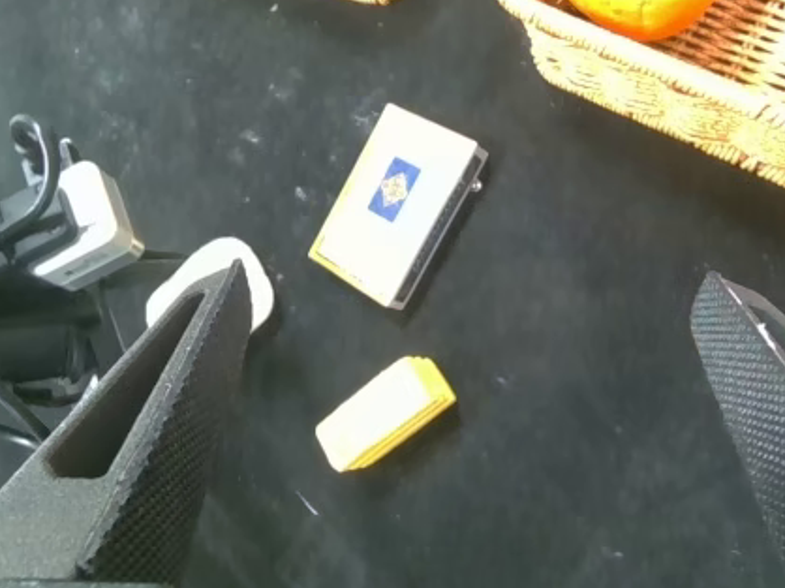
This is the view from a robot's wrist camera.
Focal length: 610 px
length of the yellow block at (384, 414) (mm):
72
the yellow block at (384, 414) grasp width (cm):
3.4
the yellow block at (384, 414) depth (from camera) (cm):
30.3
